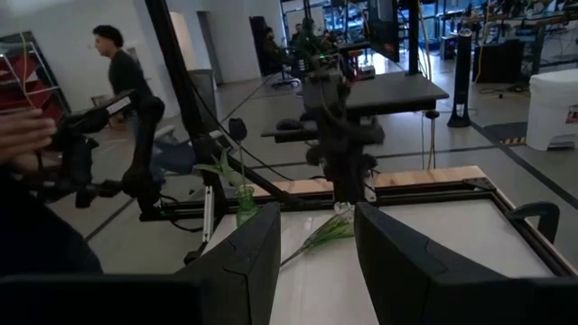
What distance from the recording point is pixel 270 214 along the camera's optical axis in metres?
0.092

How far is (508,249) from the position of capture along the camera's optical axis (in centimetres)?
58.4

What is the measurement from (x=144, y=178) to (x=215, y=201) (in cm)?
23.2

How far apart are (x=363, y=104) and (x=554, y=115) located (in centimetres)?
236.3

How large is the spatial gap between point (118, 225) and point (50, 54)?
4.153 m

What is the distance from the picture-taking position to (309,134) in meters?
1.302

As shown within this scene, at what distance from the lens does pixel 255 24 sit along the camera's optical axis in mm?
5530

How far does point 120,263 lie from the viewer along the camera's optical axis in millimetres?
2072

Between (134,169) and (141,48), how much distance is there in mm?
5122

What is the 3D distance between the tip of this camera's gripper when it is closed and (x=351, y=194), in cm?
43.5

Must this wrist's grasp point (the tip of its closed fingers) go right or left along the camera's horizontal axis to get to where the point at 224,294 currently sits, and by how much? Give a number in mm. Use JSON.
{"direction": "left", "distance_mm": 21}

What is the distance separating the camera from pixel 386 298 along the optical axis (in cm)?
7.8

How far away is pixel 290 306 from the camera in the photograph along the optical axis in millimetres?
554

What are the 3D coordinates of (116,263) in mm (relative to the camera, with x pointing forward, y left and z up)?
(2081, 1262, -711)

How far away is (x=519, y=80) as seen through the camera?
4.310 metres

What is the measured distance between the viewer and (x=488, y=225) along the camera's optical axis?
656 millimetres

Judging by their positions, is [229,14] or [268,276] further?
[229,14]

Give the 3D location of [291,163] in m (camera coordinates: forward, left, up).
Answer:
(3.027, 0.004, 0.003)

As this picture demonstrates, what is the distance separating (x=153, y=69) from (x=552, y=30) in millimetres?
6242

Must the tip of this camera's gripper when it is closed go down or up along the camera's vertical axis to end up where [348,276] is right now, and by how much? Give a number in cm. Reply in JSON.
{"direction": "down", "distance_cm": 21.1}

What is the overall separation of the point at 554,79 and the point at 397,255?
3296 millimetres

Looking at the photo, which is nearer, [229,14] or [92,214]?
[92,214]

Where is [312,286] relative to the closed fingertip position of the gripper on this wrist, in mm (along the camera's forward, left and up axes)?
(478, -31, -228)

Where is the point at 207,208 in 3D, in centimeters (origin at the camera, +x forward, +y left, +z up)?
(81.8, 23.6, -12.6)

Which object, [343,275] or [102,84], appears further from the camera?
[102,84]

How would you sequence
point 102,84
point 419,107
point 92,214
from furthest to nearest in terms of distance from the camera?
point 102,84 > point 92,214 > point 419,107

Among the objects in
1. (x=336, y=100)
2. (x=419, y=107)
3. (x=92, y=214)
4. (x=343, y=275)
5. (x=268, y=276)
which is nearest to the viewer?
(x=268, y=276)
